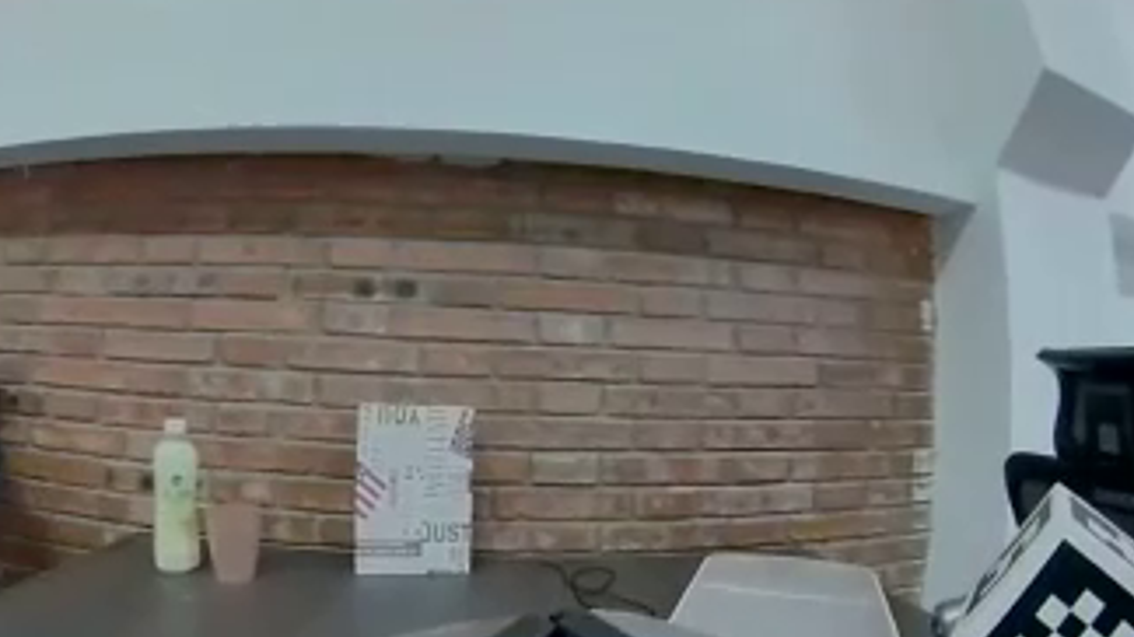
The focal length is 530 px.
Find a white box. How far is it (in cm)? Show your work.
Pixel: (411, 460)
Edge pixels: (359, 488), (470, 490)
Apparent size = sqrt((470 - 359)^2 + (490 - 488)^2) = 111 px
Physical size: about 16.9 cm
Distance from the camera = focal length * physical size / apparent size = 530 * 16.9 / 111 = 80.7 cm
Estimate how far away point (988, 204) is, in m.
0.856
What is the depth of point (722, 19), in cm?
84.1
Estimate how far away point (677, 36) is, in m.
0.826
